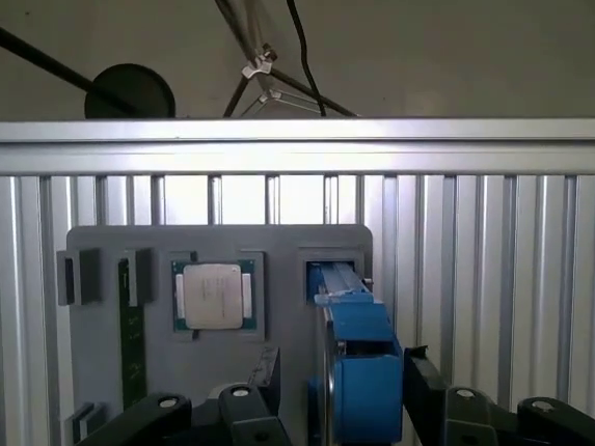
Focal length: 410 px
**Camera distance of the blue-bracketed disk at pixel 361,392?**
Approximately 12.1cm.

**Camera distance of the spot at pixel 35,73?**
Approximately 110.3cm.

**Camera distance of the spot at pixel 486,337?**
Approximately 27.6cm.

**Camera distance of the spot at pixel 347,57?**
Approximately 105.8cm.

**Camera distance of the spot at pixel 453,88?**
Approximately 104.5cm.

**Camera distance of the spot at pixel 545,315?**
Approximately 27.5cm.

